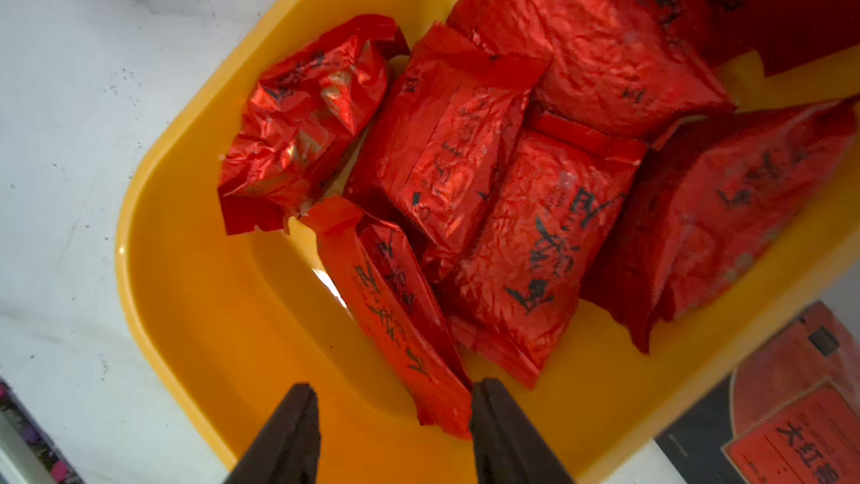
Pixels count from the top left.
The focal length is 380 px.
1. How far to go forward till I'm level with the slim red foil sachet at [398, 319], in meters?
The slim red foil sachet at [398, 319]: 0.039 m.
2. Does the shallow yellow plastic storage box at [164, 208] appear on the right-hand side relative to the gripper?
no
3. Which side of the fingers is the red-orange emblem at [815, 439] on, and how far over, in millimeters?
About 173 mm to the right, I think.
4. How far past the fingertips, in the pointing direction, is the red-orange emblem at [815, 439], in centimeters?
Something like 3.4 cm.
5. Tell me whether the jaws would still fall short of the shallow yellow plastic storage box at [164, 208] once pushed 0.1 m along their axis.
no
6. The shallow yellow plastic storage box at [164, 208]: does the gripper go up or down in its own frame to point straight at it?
Shift up.
